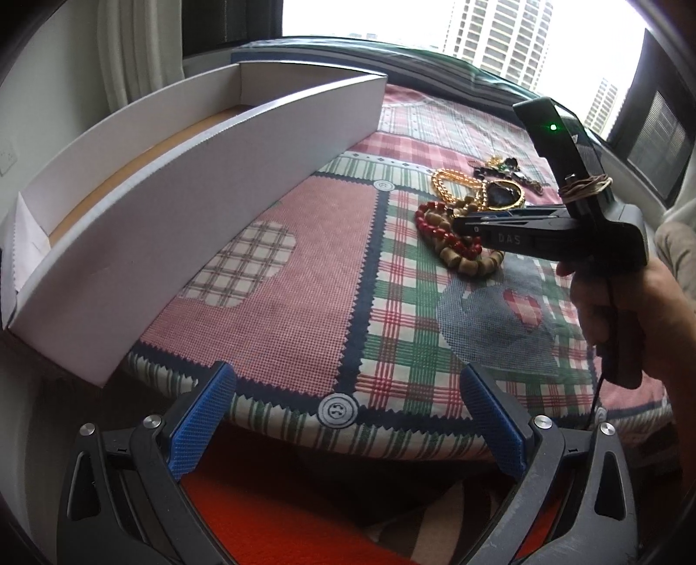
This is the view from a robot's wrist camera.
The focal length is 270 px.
greater camera distance (the spot at pixel column 459, row 427, the spot at pixel column 195, row 87)	the spot at pixel column 195, row 87
the spot at pixel column 116, row 275 z-depth	11.8 cm
deeper of the spot at pixel column 527, row 365 and the spot at pixel column 406, row 74	the spot at pixel column 406, row 74
sensor-to-spot at pixel column 473, row 73 distance	47.0 cm
the spot at pixel column 227, row 350 distance to camera	16.1 cm
est. distance the spot at pixel column 195, row 87 to the spot at pixel column 459, row 427	56.3 cm
